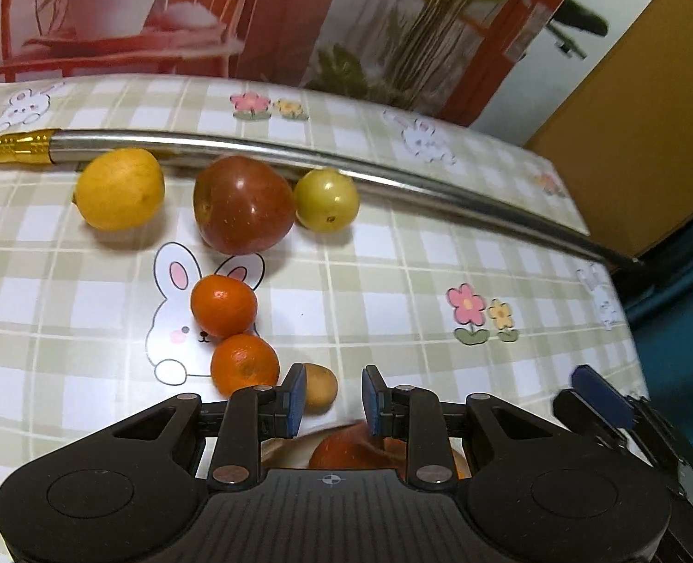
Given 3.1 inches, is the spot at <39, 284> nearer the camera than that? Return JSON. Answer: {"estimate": false}
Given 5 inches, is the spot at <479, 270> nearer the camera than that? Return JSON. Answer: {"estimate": false}
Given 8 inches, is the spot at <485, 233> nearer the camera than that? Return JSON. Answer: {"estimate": false}
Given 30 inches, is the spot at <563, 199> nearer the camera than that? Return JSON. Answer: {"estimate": true}
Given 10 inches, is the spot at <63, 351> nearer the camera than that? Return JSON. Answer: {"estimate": true}
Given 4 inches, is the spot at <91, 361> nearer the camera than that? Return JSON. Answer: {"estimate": false}
